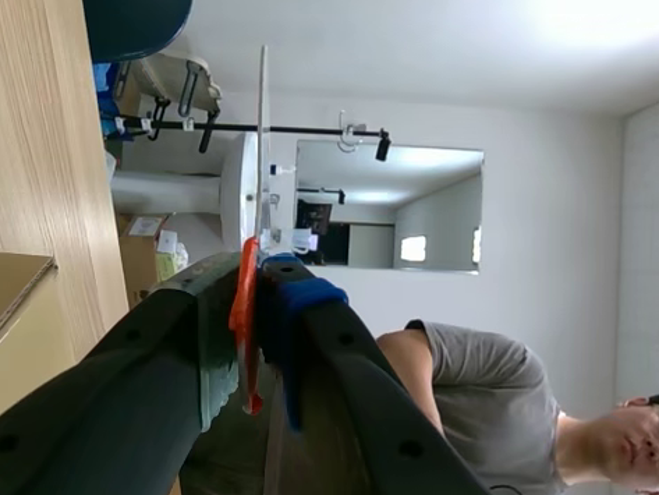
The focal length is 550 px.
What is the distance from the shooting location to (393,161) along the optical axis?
238.2 cm

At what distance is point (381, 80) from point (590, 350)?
1409 millimetres

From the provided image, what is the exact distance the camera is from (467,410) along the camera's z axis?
94.4 cm

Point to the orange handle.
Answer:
(245,345)

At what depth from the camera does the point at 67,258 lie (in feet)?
1.38

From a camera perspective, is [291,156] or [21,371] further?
[291,156]

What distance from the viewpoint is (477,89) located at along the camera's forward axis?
213.8 cm

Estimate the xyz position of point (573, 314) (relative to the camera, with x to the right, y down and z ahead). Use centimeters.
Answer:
(101.7, 28.0, 231.0)

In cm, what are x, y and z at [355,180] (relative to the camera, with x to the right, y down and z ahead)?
(11.5, -29.8, 245.6)

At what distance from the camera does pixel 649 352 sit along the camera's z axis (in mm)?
2101

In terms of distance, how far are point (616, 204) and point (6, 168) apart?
7.997 ft

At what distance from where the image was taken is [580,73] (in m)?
1.94

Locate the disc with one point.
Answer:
[264,149]

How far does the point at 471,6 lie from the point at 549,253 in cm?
115.6

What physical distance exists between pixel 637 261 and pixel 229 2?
71.23 inches

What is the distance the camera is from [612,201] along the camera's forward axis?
7.607 feet

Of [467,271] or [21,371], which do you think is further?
[467,271]

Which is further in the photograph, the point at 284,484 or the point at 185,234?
the point at 185,234

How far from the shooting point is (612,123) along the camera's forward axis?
7.625 ft
